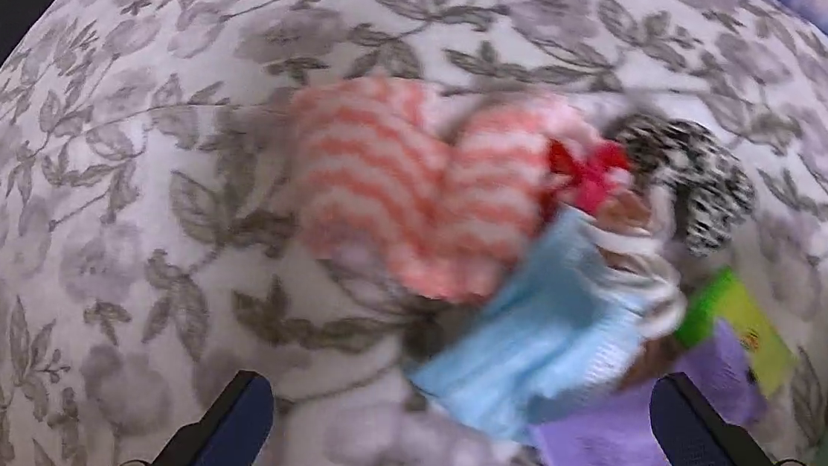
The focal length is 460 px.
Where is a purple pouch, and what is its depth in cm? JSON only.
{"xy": [602, 455], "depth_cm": 14.3}
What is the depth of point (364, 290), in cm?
20.3
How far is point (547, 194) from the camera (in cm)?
17.8
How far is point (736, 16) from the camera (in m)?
0.274
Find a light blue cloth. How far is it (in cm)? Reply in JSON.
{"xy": [557, 334], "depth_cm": 14.4}
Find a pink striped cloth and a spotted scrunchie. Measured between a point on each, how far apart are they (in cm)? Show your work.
Pink striped cloth: pixel (416, 207), depth ≈ 18.0 cm
Spotted scrunchie: pixel (677, 156), depth ≈ 18.6 cm
Difference across the image ≈ 11.7 cm
Depth difference = 18.6 - 18.0 = 0.6 cm
Distance = √(difference across the image² + depth difference²) = √(11.7² + 0.6²) = 11.7 cm
